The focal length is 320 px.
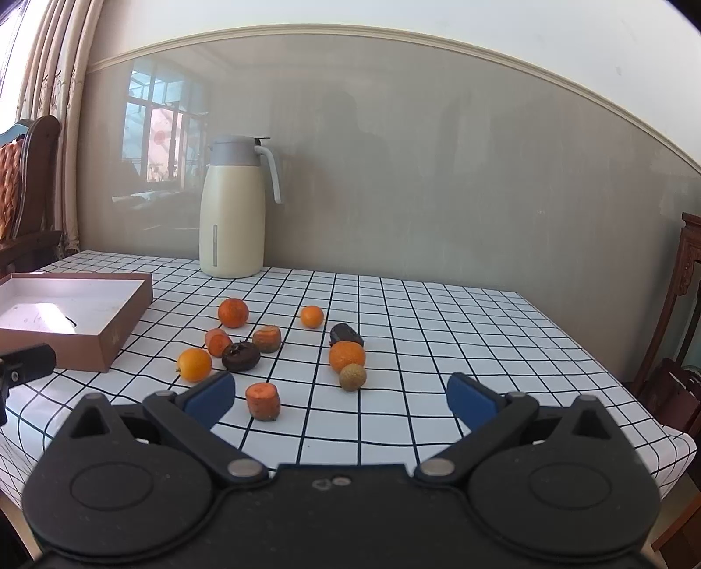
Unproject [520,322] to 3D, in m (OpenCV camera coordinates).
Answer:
(0.319, 0.045, 0.526)

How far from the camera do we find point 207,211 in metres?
0.554

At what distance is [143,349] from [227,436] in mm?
182

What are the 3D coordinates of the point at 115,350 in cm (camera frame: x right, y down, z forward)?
(-26.0, 6.1, 30.8)

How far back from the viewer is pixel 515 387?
0.336 m

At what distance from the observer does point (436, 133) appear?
0.605m

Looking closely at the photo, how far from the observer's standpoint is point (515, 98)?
1.835 feet

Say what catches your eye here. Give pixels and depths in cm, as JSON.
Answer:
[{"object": "orange", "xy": [347, 356], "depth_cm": 33.2}]

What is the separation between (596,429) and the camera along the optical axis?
63 mm

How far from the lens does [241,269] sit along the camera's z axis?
59.3 centimetres

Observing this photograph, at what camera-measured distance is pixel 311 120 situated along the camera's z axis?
2.001ft

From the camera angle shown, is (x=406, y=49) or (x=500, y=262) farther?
(x=500, y=262)

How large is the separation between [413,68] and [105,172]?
0.799 m

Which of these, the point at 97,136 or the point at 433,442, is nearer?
the point at 433,442

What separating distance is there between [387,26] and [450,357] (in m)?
0.686

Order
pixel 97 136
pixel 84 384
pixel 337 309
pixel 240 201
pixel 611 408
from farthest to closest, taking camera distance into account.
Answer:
pixel 97 136 > pixel 240 201 > pixel 337 309 > pixel 611 408 > pixel 84 384

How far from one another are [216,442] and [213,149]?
0.604m

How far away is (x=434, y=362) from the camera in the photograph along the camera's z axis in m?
0.386
